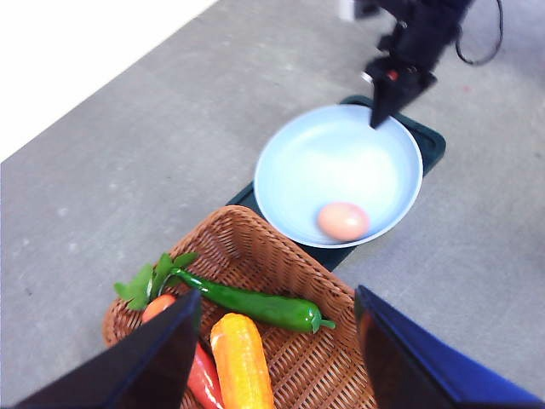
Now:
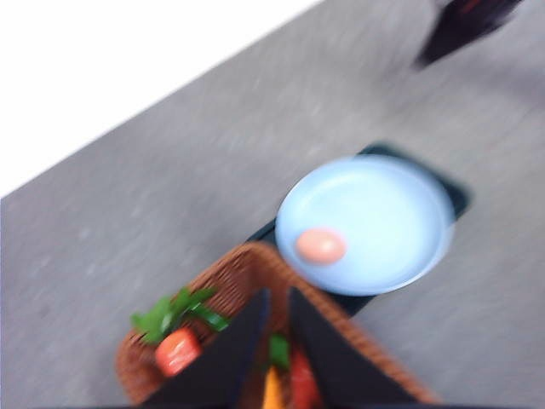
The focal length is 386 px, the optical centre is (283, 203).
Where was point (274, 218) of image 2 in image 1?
[252, 181]
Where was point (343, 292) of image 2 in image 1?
[324, 246]
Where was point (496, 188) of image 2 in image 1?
[472, 132]
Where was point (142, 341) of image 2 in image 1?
[128, 307]
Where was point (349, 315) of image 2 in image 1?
[331, 267]
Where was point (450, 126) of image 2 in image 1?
hidden
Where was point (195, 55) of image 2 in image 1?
[160, 18]
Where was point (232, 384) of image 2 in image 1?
on the gripper
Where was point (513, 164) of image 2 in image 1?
[488, 106]
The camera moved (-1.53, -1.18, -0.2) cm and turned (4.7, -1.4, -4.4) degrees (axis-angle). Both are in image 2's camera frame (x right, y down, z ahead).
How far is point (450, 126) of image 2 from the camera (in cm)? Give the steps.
Same point in image 1: hidden, so can't triangulate
Depth: about 59.4 cm
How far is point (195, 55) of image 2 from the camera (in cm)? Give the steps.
Same point in image 1: (160, 18)
Lens distortion: small
Corrected for the turn = (160, 18) rotated by (-4.7, 1.4, 4.4) degrees = (187, 49)
Disparity in x = 187 - 195 = -8 px, too small to triangulate
Depth: about 78.7 cm
